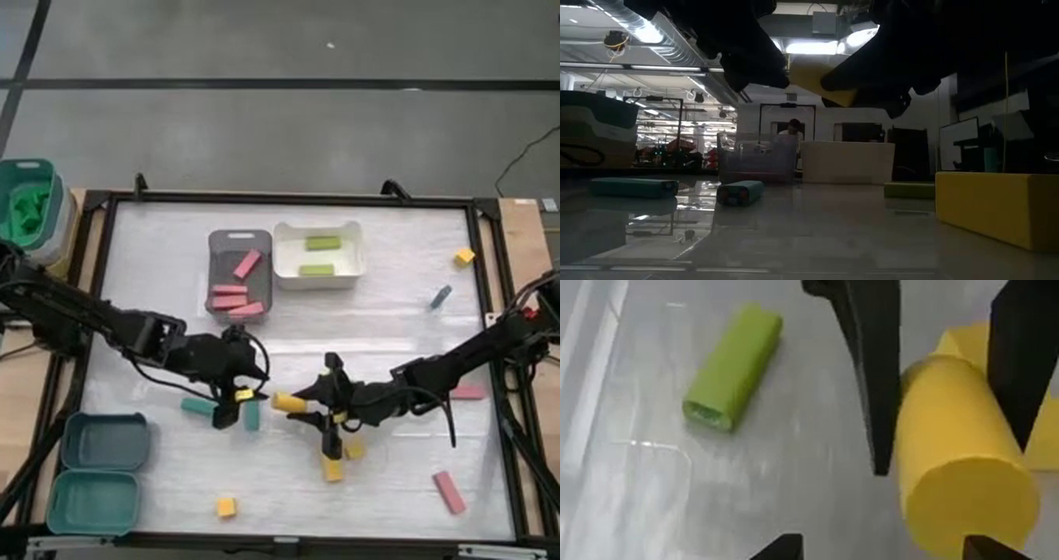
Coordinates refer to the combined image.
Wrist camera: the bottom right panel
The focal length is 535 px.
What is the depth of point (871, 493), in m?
0.263
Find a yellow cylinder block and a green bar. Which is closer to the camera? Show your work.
Yellow cylinder block: pixel (962, 465), depth: about 11.1 cm
Green bar: pixel (732, 364), depth: about 26.7 cm
Comparison: 11.1 < 26.7
Closer: yellow cylinder block
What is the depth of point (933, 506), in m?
0.115
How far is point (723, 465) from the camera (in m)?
0.255
